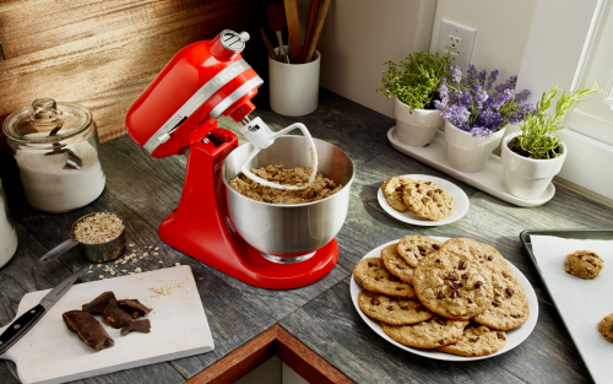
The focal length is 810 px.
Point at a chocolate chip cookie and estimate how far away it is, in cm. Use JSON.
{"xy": [427, 333], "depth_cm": 107.4}
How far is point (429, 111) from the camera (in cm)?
146.0
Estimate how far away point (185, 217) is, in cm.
126.0
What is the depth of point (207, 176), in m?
1.22
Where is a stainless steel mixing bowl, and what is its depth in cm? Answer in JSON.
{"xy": [289, 218], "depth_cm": 111.0}
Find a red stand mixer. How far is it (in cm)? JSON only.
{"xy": [222, 160], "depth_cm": 122.0}
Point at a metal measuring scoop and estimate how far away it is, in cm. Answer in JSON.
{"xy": [90, 249], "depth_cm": 122.1}
